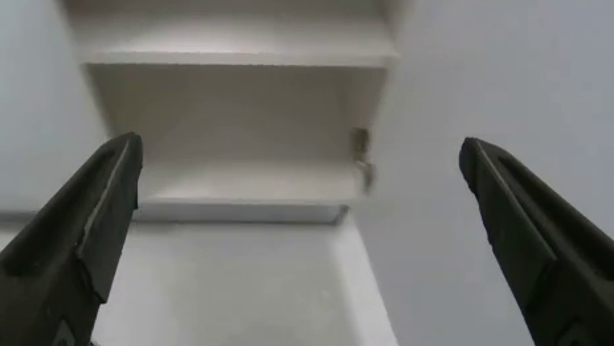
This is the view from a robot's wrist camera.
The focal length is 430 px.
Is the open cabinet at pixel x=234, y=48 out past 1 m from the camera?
no
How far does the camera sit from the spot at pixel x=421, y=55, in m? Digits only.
0.477
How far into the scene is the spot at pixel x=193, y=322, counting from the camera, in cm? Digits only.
71.1
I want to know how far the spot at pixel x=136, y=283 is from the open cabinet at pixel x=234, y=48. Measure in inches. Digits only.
18.0
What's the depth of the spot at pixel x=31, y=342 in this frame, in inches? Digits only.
2.5
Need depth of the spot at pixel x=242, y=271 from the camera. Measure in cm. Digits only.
77.0
